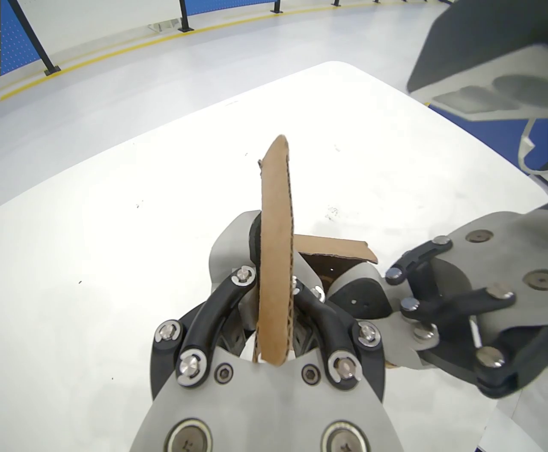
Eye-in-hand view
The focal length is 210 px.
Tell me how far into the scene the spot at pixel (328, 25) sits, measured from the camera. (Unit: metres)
2.519 metres
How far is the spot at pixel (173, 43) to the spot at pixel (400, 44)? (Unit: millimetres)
2804 millimetres
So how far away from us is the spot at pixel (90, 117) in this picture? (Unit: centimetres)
133.6 centimetres
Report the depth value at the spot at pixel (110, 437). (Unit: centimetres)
16.1 centimetres
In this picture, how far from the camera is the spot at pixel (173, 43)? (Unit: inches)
74.6 inches
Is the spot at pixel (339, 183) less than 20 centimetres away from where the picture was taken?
no
